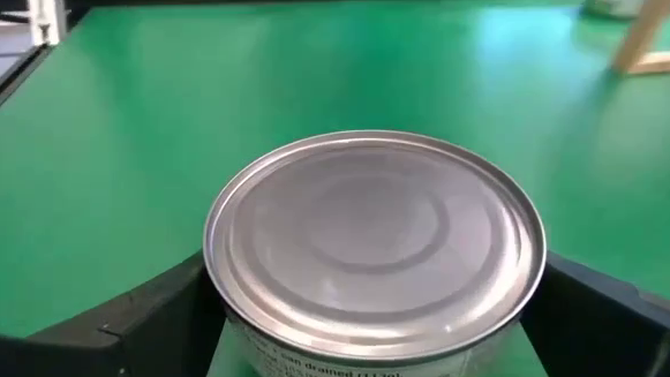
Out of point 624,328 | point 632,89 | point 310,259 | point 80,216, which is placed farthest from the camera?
point 632,89

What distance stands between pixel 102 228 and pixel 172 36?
0.834 feet

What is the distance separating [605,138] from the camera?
23.7 cm

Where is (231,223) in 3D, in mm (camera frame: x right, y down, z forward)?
(-28, 9, 100)

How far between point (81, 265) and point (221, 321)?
0.09 metres

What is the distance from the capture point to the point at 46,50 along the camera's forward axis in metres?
0.32

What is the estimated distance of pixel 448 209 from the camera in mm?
100

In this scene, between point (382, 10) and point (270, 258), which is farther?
point (382, 10)

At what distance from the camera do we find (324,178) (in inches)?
4.39

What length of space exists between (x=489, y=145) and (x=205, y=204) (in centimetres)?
16.6

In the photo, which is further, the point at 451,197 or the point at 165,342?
the point at 451,197

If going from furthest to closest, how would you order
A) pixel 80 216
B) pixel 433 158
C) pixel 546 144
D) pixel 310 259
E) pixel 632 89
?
pixel 632 89 > pixel 546 144 > pixel 80 216 > pixel 433 158 > pixel 310 259

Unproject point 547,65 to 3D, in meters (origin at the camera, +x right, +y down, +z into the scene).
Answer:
(0.184, -0.107, 0.327)

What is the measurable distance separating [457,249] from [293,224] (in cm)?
4.2

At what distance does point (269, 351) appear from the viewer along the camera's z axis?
8.2 centimetres

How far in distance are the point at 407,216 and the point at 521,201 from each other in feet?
0.10

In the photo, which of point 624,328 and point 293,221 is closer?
point 624,328

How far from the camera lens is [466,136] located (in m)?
0.23

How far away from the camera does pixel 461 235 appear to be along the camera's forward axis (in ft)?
0.31

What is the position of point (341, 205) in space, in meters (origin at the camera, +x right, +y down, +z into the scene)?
(0.002, 0.005, 0.104)

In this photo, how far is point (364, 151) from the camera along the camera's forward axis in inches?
4.70

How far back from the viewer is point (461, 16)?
0.43m

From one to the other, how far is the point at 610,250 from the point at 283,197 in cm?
15.2
